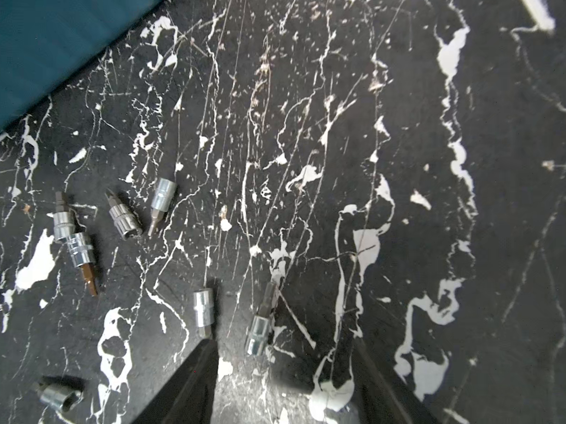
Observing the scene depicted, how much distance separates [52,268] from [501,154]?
11.00 inches

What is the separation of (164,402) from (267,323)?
2.65 inches

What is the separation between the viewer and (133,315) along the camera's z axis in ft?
0.478

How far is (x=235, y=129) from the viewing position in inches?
5.99

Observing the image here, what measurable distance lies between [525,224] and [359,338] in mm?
96

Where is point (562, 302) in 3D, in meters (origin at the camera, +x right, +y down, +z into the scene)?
(0.127, 0.038, 0.106)

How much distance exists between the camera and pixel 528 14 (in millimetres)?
129

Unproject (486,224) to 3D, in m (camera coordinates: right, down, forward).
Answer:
(0.101, 0.006, 0.117)

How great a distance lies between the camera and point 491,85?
127mm

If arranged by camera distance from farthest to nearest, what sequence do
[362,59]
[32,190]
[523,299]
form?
[32,190] → [362,59] → [523,299]

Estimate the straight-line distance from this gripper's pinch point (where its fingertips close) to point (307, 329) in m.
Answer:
0.033

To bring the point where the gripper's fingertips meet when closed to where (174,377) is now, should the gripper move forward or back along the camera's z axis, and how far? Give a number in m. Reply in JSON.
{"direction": "back", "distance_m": 0.024}

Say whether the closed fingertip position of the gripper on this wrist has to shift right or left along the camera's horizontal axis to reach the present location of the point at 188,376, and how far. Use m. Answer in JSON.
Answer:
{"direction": "left", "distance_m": 0.030}

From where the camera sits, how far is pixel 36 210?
0.173 meters

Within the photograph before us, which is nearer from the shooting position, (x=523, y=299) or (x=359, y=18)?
(x=523, y=299)

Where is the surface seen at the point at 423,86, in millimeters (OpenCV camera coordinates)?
(79, -66, 134)

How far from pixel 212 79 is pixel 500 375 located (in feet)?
0.718

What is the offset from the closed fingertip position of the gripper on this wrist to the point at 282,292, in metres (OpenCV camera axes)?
(-0.002, -0.010, 0.036)

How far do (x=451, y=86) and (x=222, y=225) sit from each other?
149 mm

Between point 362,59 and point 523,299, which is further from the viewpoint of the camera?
point 362,59

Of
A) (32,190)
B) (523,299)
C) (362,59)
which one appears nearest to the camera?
(523,299)

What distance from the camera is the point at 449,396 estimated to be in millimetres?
109

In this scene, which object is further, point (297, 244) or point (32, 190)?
point (32, 190)

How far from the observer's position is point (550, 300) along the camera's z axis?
107 mm

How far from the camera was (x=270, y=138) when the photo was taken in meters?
0.147

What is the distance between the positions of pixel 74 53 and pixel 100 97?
29mm

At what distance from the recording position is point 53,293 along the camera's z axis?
159 millimetres
